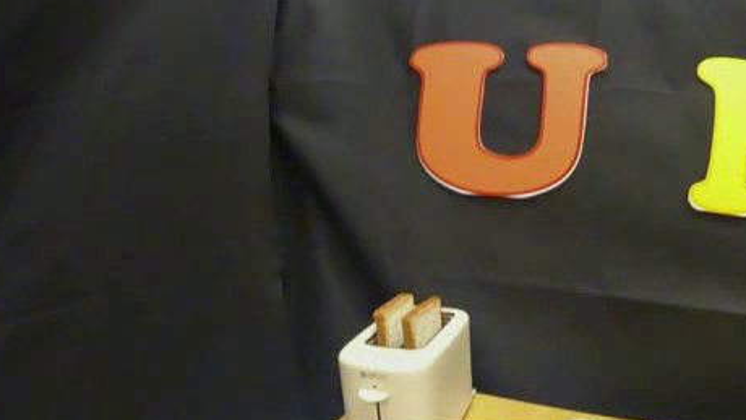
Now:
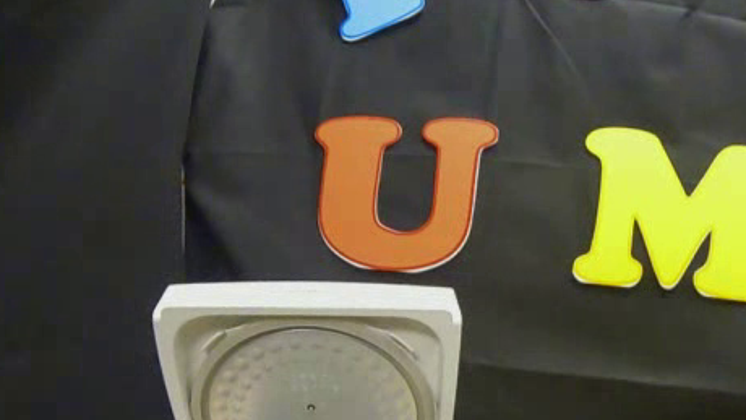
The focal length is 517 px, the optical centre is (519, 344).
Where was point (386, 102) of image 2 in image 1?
[485, 30]
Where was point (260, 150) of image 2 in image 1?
[350, 79]
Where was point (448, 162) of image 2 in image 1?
[555, 87]
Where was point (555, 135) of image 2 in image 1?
[665, 63]
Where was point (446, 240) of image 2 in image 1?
[556, 164]
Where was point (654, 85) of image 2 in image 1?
out of view
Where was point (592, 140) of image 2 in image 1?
[704, 69]
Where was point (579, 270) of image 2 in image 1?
[695, 197]
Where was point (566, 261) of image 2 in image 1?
[682, 188]
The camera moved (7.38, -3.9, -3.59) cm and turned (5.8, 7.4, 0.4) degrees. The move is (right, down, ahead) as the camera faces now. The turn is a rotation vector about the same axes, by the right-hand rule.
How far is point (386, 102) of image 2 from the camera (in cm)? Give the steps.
Same point in image 1: (485, 30)
Lens distortion: too large to triangulate
Depth by eye ≈ 75.3 cm
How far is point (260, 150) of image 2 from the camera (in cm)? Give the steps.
Same point in image 1: (350, 79)
Lens distortion: too large to triangulate
Depth by eye ≈ 76.5 cm
